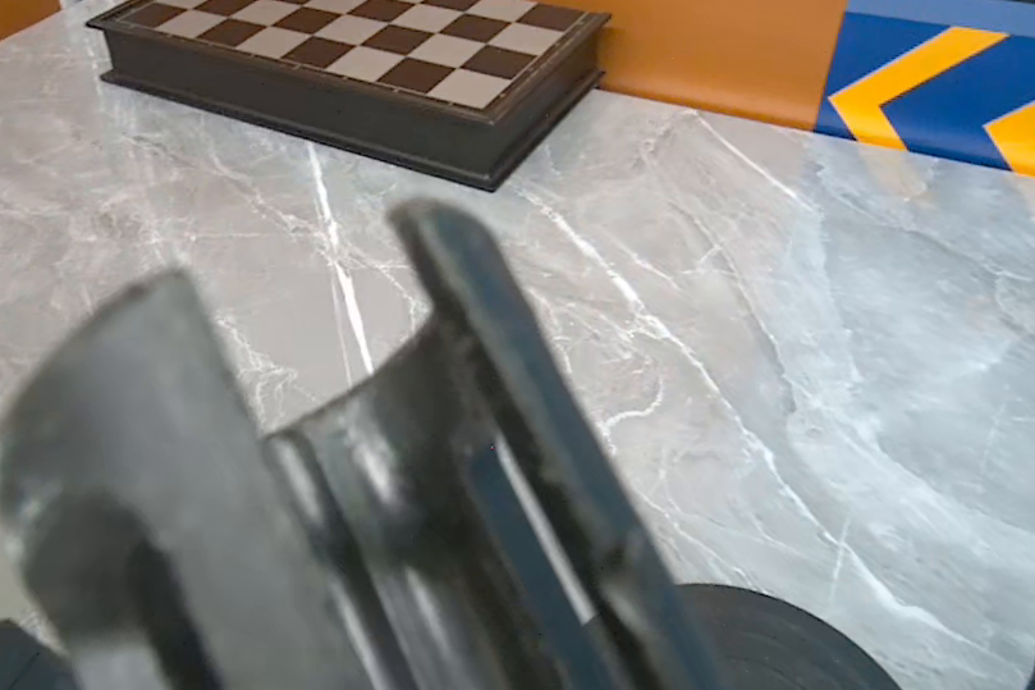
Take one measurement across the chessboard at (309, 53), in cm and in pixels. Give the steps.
Actual span ≈ 32.2 cm
Endpoints: (106, 12), (570, 106)
Span in the image = √((570 − 106)² + (106 − 12)²) = 473 px
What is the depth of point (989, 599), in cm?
28.1
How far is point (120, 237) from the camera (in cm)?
46.3
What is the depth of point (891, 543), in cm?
29.9
